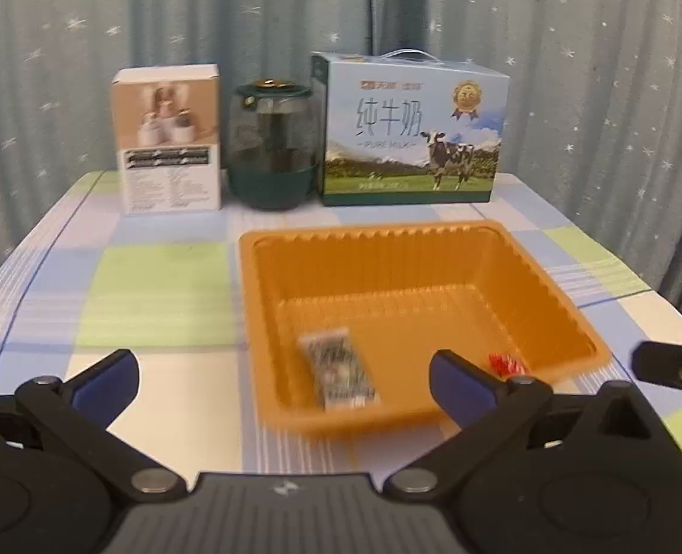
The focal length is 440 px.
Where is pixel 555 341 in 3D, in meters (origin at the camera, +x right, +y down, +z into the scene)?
(0.192, 0.059, 0.360)

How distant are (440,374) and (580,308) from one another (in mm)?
417

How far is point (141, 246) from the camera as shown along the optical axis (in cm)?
49.1

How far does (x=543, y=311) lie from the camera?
378 mm

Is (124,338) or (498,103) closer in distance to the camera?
(124,338)

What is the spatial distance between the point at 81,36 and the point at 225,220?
445 mm

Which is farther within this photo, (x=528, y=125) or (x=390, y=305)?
(x=528, y=125)

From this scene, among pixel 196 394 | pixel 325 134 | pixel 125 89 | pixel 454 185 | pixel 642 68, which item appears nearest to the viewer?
pixel 196 394

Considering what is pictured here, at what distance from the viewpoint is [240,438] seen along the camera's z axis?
0.979 ft

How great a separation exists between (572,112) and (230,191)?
75.2 centimetres

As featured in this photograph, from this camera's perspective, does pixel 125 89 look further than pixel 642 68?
No

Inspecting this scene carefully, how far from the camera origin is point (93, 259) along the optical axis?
1.491ft

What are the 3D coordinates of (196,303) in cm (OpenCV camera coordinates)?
(-14.0, 2.7, 41.5)

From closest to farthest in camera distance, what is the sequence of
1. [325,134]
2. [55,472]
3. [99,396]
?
[55,472] → [99,396] → [325,134]

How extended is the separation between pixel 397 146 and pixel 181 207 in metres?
0.310

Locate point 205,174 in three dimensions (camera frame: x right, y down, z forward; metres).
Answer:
(-0.178, -0.135, 0.554)

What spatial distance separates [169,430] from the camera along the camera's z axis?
293 mm

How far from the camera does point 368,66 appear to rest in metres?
0.527

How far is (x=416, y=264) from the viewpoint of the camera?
448 mm

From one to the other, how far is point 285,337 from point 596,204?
1.085 metres

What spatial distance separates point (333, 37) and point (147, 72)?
300 mm

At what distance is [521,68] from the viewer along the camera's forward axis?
76.8 centimetres

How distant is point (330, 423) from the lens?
0.808 feet
